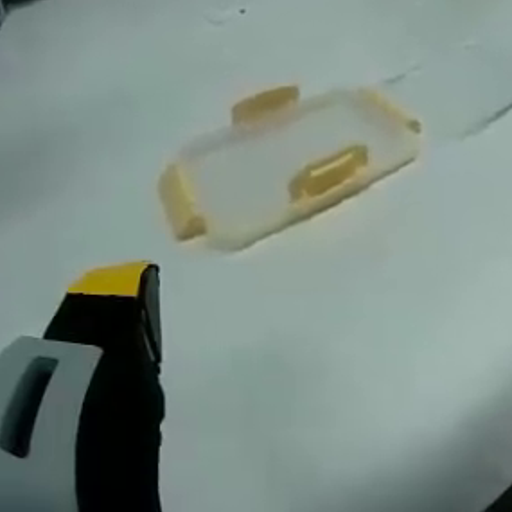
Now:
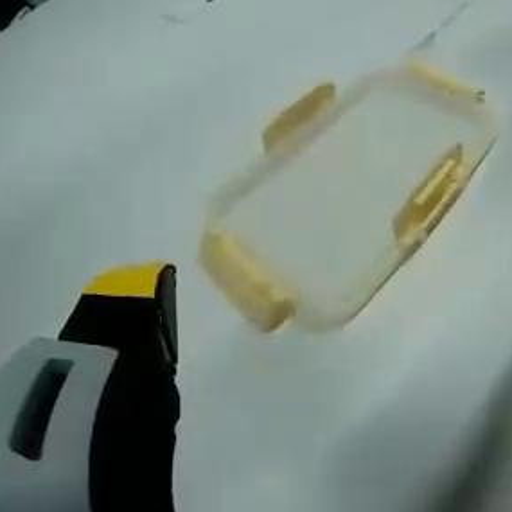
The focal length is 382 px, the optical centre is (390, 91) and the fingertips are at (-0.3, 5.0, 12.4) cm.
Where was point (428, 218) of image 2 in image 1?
[324, 194]
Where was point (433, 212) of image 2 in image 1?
[330, 191]
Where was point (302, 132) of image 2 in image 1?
[267, 118]
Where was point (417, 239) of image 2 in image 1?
[313, 209]
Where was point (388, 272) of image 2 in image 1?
[282, 225]
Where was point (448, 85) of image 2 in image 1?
[390, 111]
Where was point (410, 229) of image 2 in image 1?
[305, 196]
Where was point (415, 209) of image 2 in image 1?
[310, 180]
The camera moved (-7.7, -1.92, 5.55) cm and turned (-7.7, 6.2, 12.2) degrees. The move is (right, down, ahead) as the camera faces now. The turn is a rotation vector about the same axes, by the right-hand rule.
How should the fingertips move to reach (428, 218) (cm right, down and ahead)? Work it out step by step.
Match in image 1: (324, 194)
Lens distortion: small
Corrected for the turn = (324, 194) rotated by (7.7, -6.2, -12.2) degrees = (301, 158)
Shift in x = 301 - 428 = -127 px
Pixels from centre = 301 - 390 = -89 px
Depth = (focal length · move right - pixels from centre · move ahead) / shift = (382 · (-7.7) - (-89) · 5.55) / (-127) = (-2941.4 - (-493.95)) / (-127) = -2447.45 / (-127) = 19.3 cm
Right of the camera ≈ 2.0 cm
Down from the camera ≈ 6.7 cm
From the fingertips = (right, down, depth) - fingertips = (2.0, 6.7, 19.3) - (-0.3, 5.0, 12.4) = (2.3, 1.7, 6.9) cm
Between the fingers? no
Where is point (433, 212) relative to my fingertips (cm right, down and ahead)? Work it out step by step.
Match in image 1: (330, 191)
Lens distortion: small
Corrected for the turn = (330, 191) rotated by (7.7, -6.2, -12.2) degrees = (306, 154)
Shift in x = 306 - 433 = -127 px
Pixels from centre = 306 - 390 = -84 px
Depth = (focal length · move right - pixels from centre · move ahead) / shift = (382 · (-7.7) - (-84) · 5.55) / (-127) = (-2941.4 - (-466.2)) / (-127) = -2475.2 / (-127) = 19.5 cm
Right of the camera ≈ 2.3 cm
Down from the camera ≈ 6.4 cm
From the fingertips = (right, down, depth) - fingertips = (2.3, 6.4, 19.5) - (-0.3, 5.0, 12.4) = (2.6, 1.4, 7.1) cm
Between the fingers? no
